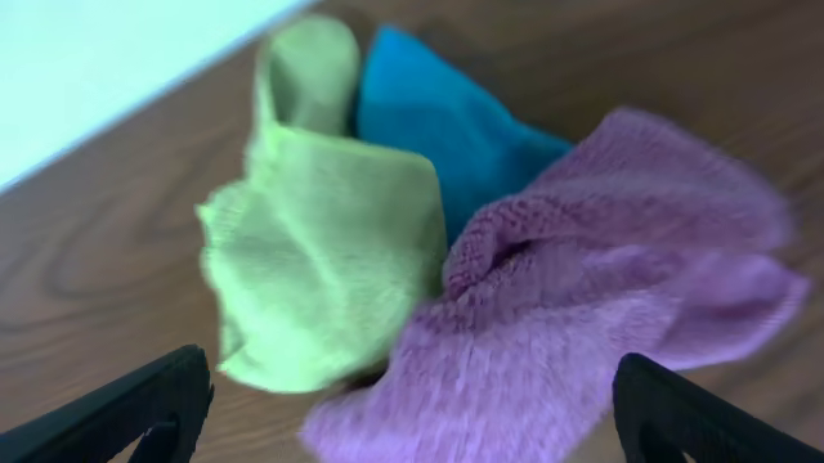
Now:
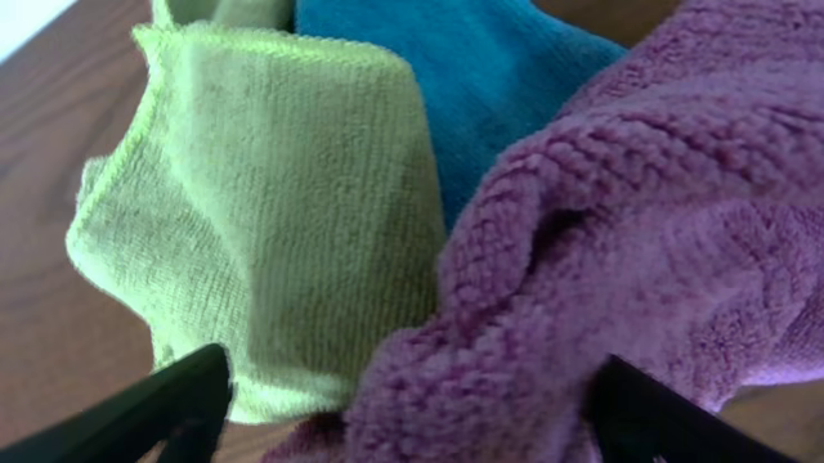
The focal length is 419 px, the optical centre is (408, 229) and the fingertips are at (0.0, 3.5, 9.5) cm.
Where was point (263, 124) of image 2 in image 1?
[349, 192]
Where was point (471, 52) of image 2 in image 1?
[471, 149]
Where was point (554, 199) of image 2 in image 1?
[501, 235]
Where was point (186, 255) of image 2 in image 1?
[287, 266]
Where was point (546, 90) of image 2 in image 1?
[518, 174]
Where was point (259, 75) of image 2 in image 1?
[348, 165]
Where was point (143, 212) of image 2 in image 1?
[259, 238]
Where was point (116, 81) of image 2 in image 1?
[202, 146]
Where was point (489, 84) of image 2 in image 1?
[481, 170]
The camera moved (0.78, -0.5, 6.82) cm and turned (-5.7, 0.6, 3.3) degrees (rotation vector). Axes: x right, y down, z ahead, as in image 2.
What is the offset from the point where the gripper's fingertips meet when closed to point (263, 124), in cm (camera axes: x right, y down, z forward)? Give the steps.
Match in image 1: (349, 192)
Lens distortion: small
With the camera's turn undone = (349, 192) rotated by (5.7, -0.6, -3.3) degrees = (340, 153)
Parallax in x = 340 - 263 = 77 px
Pixels from centre = 340 - 408 = -68 px
Depth = (focal length * move right - pixels from centre * move ahead) / parallax = (419 * 0.78 - (-68) * 6.82) / 77 = (326.82 - (-463.76)) / 77 = 790.58 / 77 = 10.3 cm
Right of the camera = (x - centre x) * depth / focal length = (263 - 408) * 10.3 / 419 = -3.6 cm
Down from the camera = (y - centre y) * depth / focal length = (124 - 229) * 10.3 / 419 = -2.6 cm
From the fingertips = (right, down, depth) - fingertips = (-3.6, -2.6, 10.3) - (0.0, 3.5, 9.5) = (-3.6, -6.1, 0.8) cm
Between the fingers? no
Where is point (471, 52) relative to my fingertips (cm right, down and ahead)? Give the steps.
Match in image 1: (471, 149)
Lens distortion: small
With the camera's turn undone = (471, 149) rotated by (5.7, -0.6, -3.3) degrees = (462, 101)
Parallax in y = 101 - 52 = 49 px
Pixels from centre = 101 - 229 = -128 px
Depth = (focal length * move down - pixels from centre * move ahead) / parallax = (419 * (-0.5) - (-128) * 6.82) / 49 = (-209.5 - (-872.96)) / 49 = 663.46 / 49 = 13.5 cm
Right of the camera = (x - centre x) * depth / focal length = (471 - 408) * 13.5 / 419 = 2.0 cm
Down from the camera = (y - centre y) * depth / focal length = (52 - 229) * 13.5 / 419 = -5.7 cm
From the fingertips = (right, down, depth) - fingertips = (2.0, -5.7, 13.5) - (0.0, 3.5, 9.5) = (2.0, -9.2, 4.0) cm
Between the fingers? no
